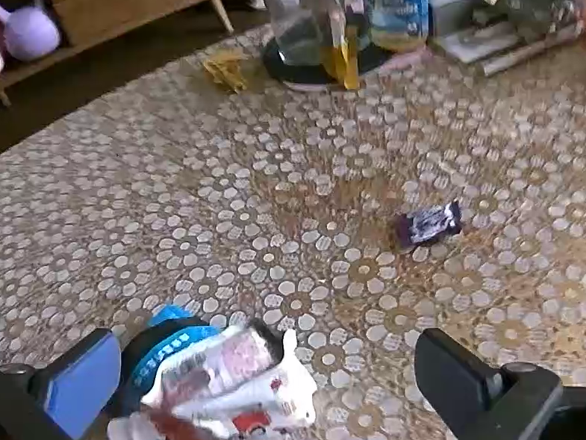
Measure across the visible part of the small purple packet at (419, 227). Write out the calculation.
Real size ≈ 4.5 cm
Opposite edges: (396, 234), (461, 216)
Size in the image = √((461 − 396)² + (234 − 216)²) = 67 px
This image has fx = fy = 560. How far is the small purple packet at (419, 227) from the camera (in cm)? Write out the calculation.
Distance from the camera = focal length × real size / size in the image = 560 × 4.5 / 67 = 37.6 cm
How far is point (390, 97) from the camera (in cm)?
47.0
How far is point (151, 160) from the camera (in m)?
0.488
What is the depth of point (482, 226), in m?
0.349
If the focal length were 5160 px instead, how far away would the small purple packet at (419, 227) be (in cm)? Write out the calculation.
Distance from the camera = focal length × real size / size in the image = 5160 × 4.5 / 67 = 346.6 cm
